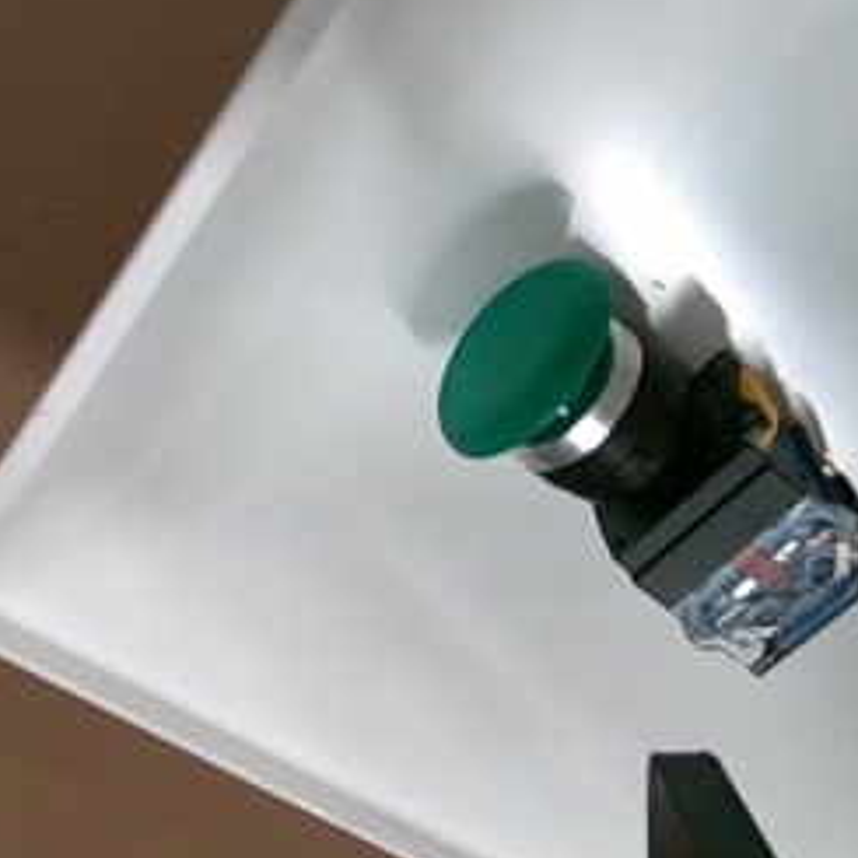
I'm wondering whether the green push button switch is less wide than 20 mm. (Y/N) N
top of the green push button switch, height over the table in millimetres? 106
